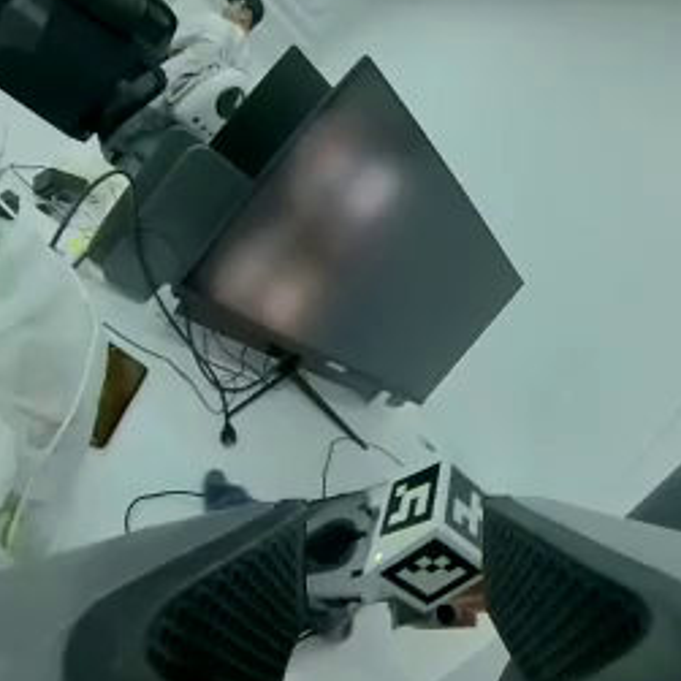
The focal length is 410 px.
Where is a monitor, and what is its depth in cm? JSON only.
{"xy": [356, 261], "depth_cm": 58.6}
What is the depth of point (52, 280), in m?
0.243
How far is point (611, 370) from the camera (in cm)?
112.2
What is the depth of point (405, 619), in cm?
26.7
